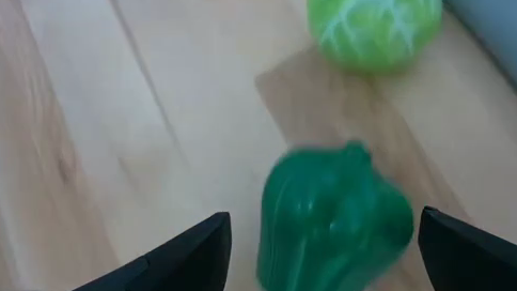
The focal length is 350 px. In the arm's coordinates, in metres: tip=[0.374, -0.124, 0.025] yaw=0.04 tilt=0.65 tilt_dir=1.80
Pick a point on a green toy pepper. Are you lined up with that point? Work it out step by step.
Green toy pepper: pixel (335, 211)
Spot straight below the gripper: (322, 225)
Offset right in the picture ≈ 0.005 m
Offset up in the picture ≈ 0.003 m
Picture right, in the arm's axes = (cos(yaw), sin(yaw)) = (cos(0.04), sin(0.04)) = (0.999, 0.040)
Picture up, in the arm's axes = (-sin(yaw), cos(yaw)) = (-0.040, 0.999)
Move = offset right × picture right + offset up × picture up = 0.005 × (0.999, 0.040) + 0.003 × (-0.040, 0.999) = (0.005, 0.003) m
New position = tip + move = (0.374, -0.124) + (0.005, 0.003) = (0.379, -0.121) m
Length of the move = √(0.005² + 0.003²) = 0.006 m
Lined up (within 0.02 m)? 0.006 < 0.02, so yes
